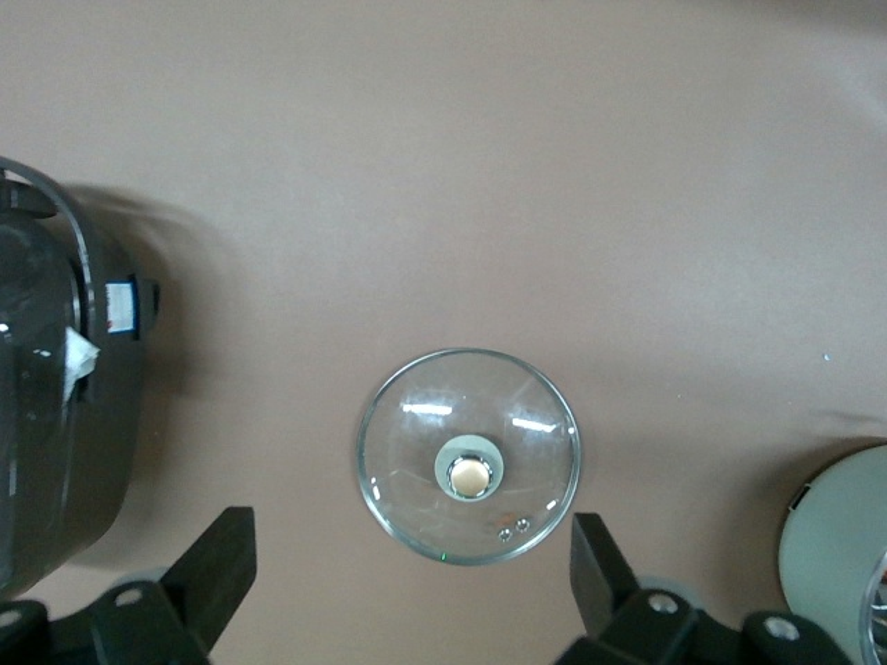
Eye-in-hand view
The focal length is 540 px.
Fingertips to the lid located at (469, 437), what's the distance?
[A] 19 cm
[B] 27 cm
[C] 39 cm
[C]
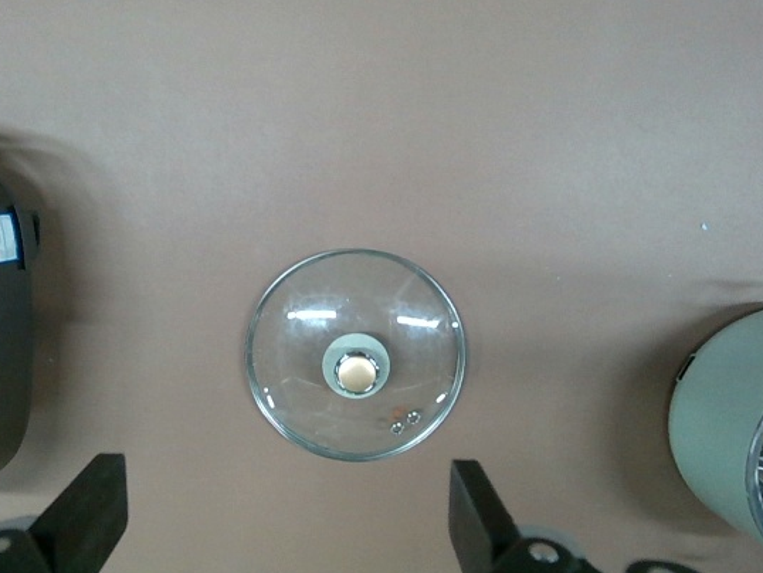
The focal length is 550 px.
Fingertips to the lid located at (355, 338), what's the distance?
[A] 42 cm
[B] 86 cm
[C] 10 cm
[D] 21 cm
[A]
